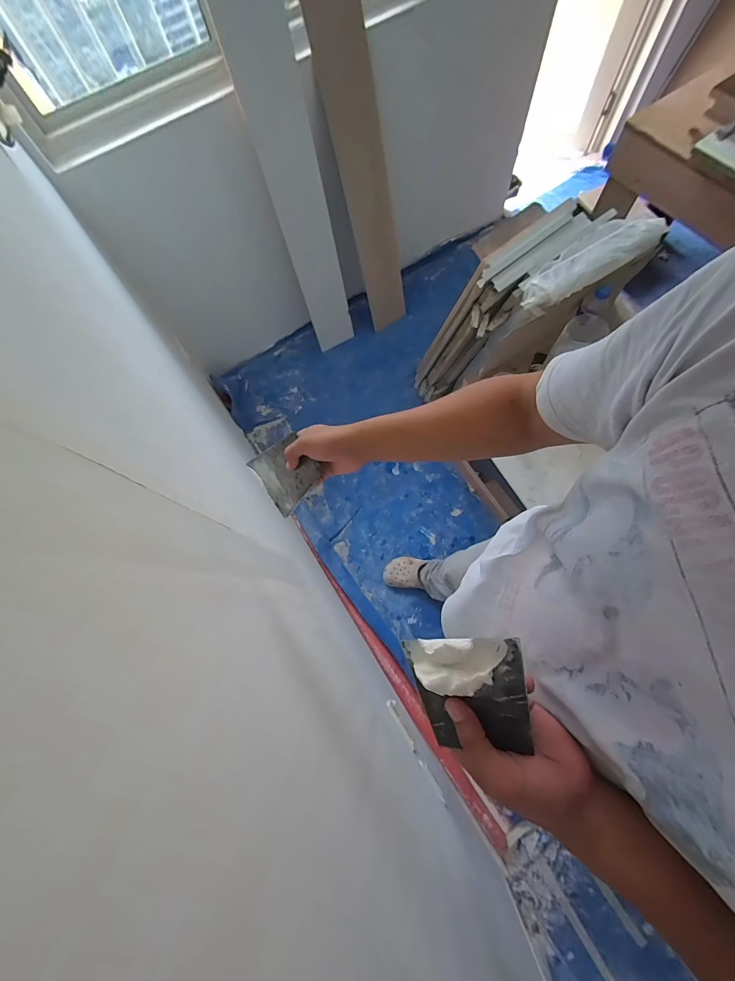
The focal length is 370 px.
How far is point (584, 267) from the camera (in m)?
0.910
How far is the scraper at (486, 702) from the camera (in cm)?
29.9
